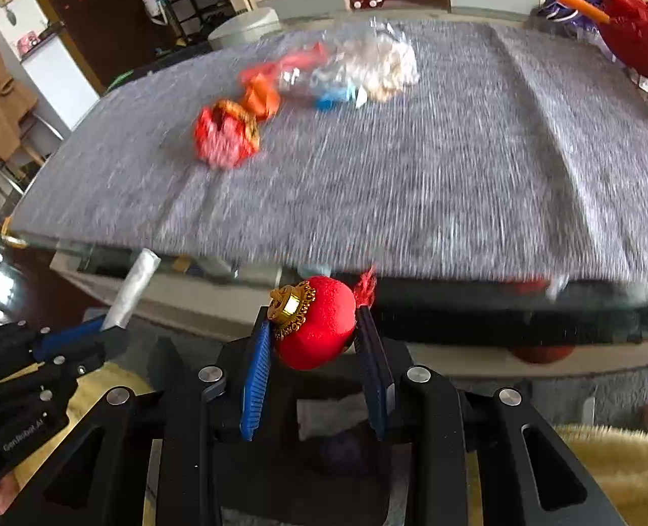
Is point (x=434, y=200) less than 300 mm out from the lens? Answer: yes
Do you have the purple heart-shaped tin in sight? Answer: no
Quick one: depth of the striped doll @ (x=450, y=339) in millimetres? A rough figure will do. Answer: no striped doll in view
